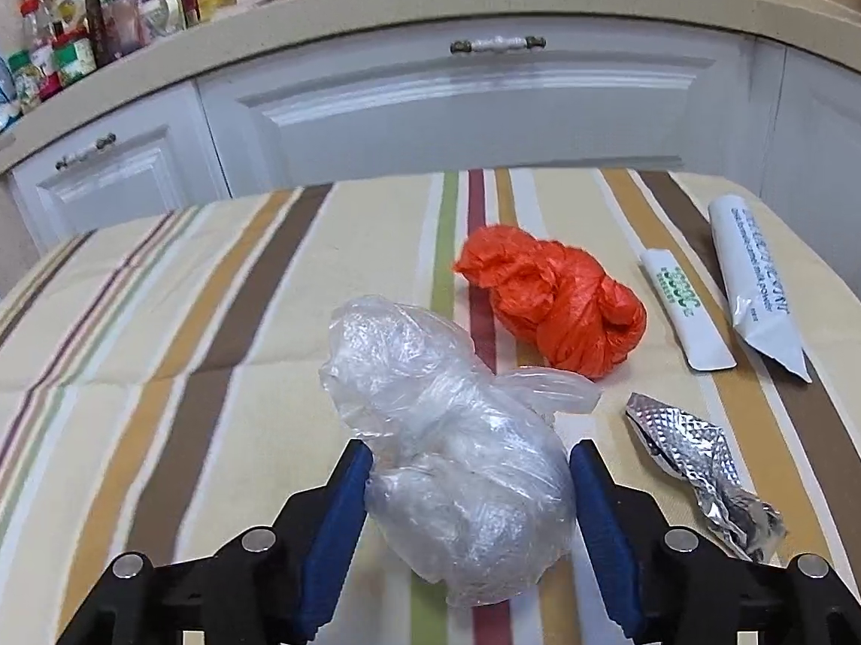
[request] Suppose a robot drags the large tube near (758, 287) a little to the right. Relative to the image, is that away from the centre or toward the centre?
[reply] away from the centre
[request] One statement says the small tube near (683, 318) is right of the image centre; another says it is left. Which should be rejected, the second or the first?
[reply] the second
